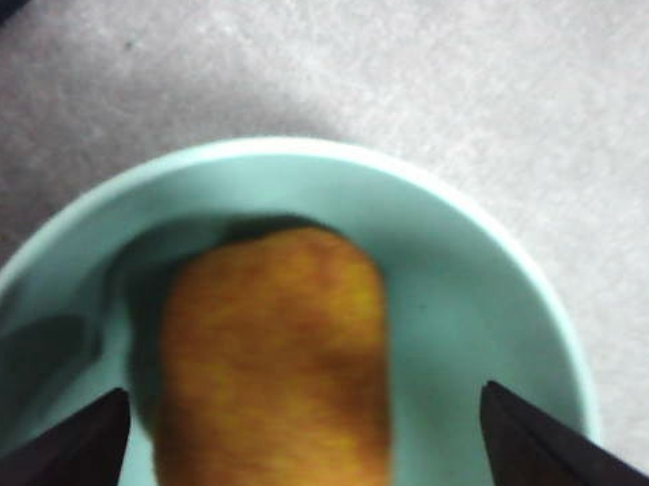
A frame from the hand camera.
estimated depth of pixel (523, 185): 7.2 inches
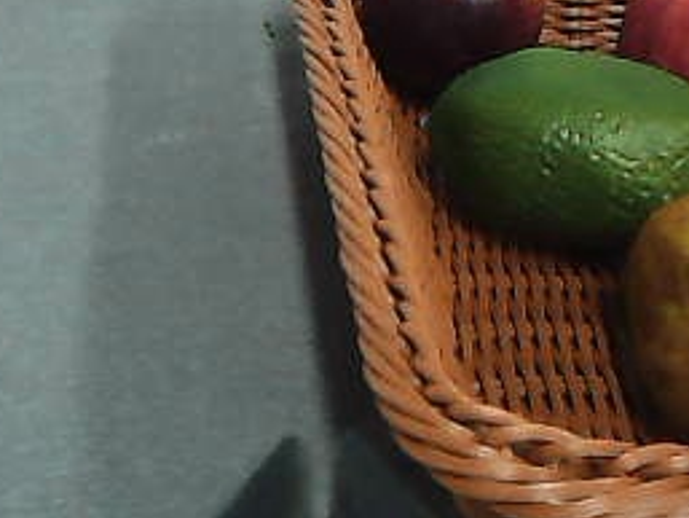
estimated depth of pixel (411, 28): 15.6 inches
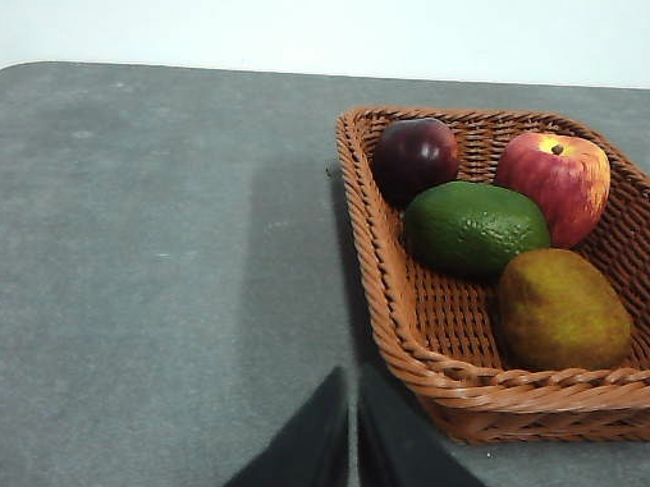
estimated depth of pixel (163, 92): 24.7 inches
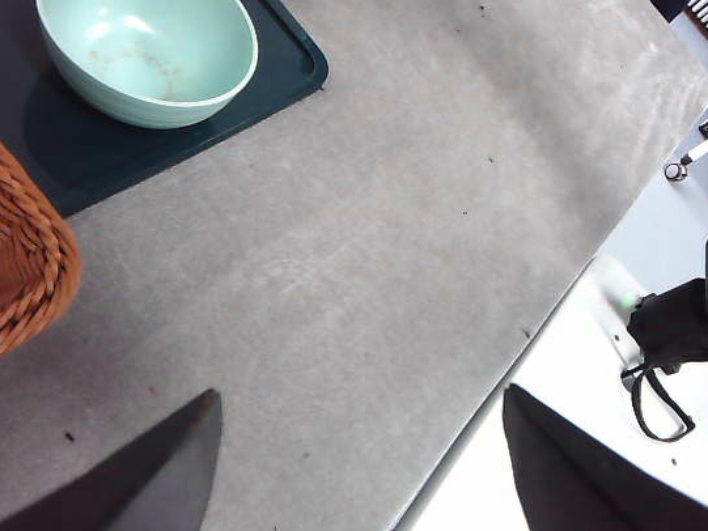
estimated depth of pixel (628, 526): 2.9 inches
